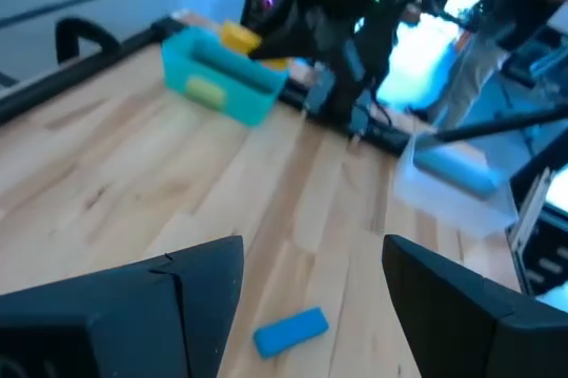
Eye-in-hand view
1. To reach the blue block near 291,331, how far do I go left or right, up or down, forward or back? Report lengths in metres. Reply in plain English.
0.001 m left, 0.187 m down and 0.172 m forward in the hand's frame.
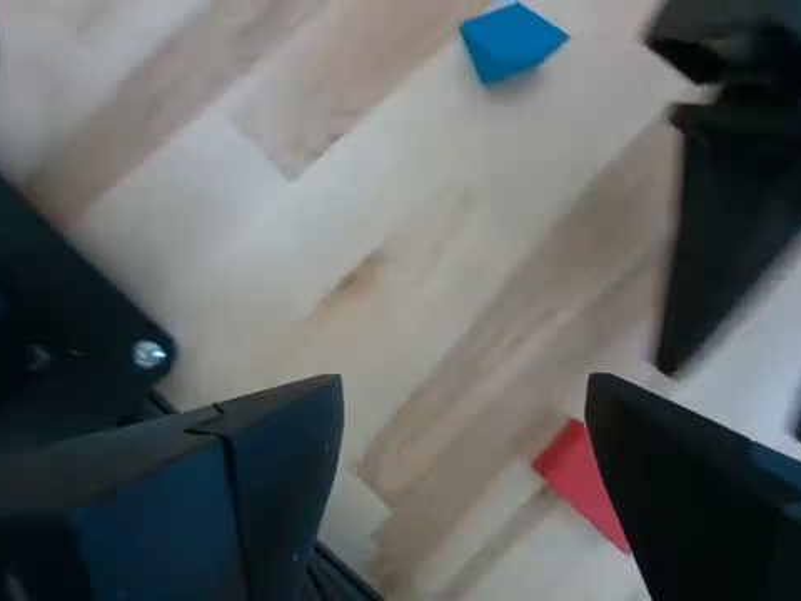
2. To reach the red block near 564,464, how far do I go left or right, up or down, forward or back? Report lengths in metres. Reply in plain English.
0.057 m right, 0.097 m down and 0.110 m forward in the hand's frame.
